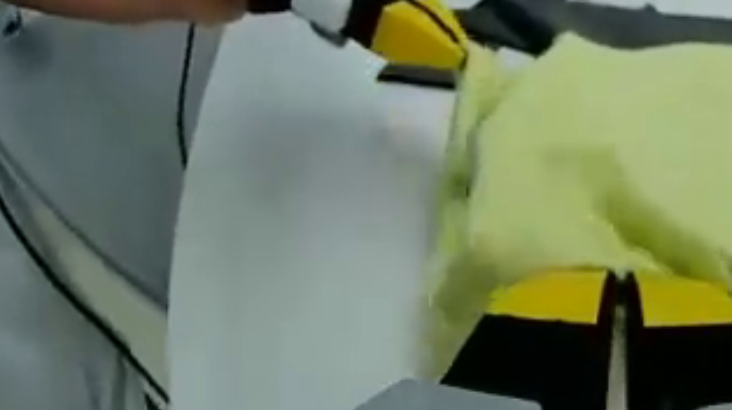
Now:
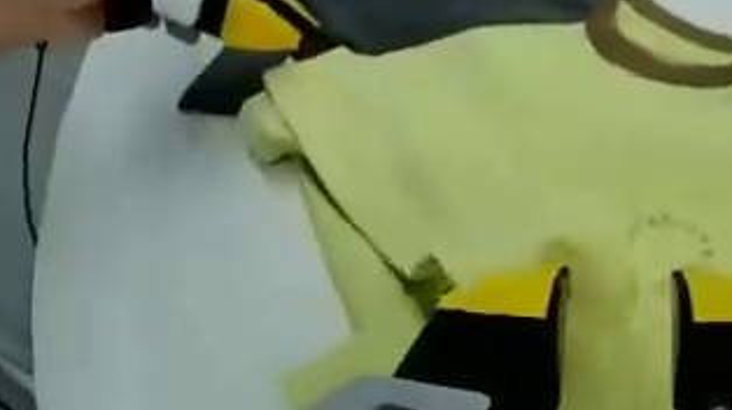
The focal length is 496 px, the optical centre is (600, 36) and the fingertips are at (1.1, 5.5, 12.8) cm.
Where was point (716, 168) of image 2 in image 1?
out of view
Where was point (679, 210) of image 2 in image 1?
out of view
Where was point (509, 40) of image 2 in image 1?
[716, 55]
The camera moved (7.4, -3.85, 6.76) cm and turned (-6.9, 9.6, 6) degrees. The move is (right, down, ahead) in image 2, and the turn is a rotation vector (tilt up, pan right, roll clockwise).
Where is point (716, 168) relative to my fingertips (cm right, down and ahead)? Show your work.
Same point in image 1: out of view, so can't triangulate
Depth: about 19.1 cm
Right of the camera: about 4.7 cm
Down from the camera: about 5.3 cm
Offset = (right, down, depth) - fingertips = (4.7, 5.3, 19.1) - (1.1, 5.5, 12.8) = (3.6, -0.2, 6.3) cm
Is that point where the fingertips would close? no
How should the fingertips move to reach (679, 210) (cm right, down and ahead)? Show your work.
Same point in image 1: out of view, so can't triangulate
Depth: about 17.4 cm
Right of the camera: about 2.9 cm
Down from the camera: about 6.5 cm
Offset = (right, down, depth) - fingertips = (2.9, 6.5, 17.4) - (1.1, 5.5, 12.8) = (1.8, 1.0, 4.6) cm
Is that point where the fingertips would close? no
